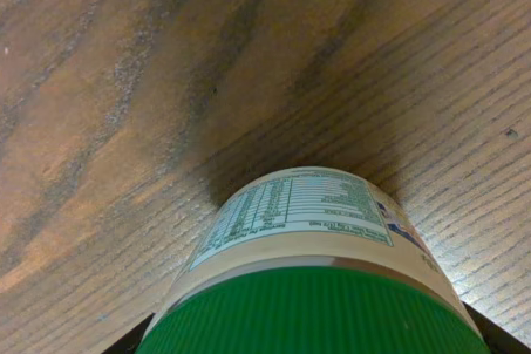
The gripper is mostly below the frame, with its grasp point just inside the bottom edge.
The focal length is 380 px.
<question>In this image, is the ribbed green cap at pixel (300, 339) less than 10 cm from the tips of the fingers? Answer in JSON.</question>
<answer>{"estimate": true}</answer>
